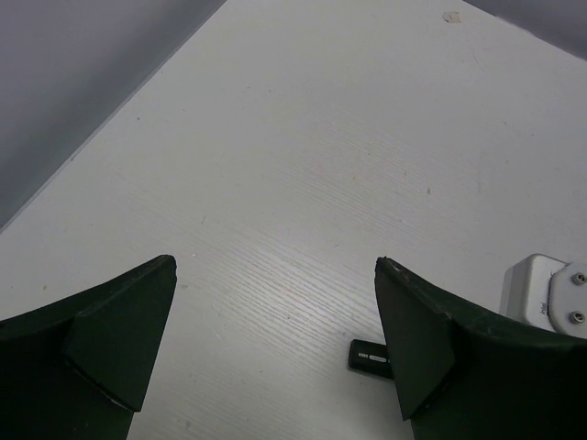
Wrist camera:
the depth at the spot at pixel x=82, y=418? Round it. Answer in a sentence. I'd estimate 8cm.
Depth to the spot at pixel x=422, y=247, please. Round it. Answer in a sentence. It's 36cm away.
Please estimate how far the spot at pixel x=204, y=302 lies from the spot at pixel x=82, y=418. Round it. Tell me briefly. Estimated: 22cm.
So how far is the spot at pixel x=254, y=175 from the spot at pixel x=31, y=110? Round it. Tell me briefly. 21cm or so.
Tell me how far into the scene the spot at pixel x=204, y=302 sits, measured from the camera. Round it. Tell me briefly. Estimated at 30cm.
